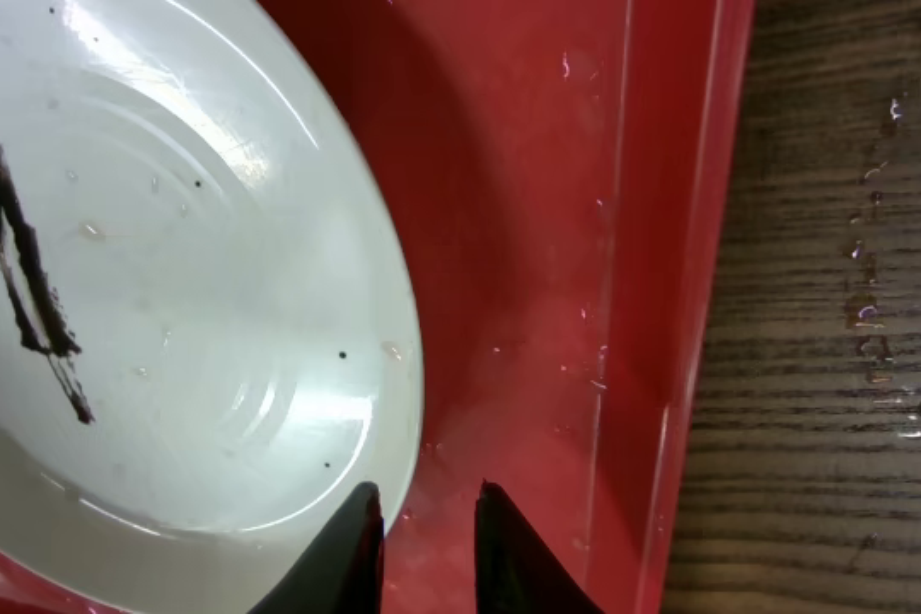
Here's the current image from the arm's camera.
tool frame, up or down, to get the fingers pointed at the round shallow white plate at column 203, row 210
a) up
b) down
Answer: a)
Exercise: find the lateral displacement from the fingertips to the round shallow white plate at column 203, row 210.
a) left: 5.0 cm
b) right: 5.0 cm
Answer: a)
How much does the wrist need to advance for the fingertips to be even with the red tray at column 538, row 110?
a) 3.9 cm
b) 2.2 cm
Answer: a)
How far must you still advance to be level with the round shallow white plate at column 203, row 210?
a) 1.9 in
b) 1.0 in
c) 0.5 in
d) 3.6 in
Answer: a)
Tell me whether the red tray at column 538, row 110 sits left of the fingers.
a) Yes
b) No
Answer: b)
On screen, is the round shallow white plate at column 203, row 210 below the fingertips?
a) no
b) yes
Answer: a)
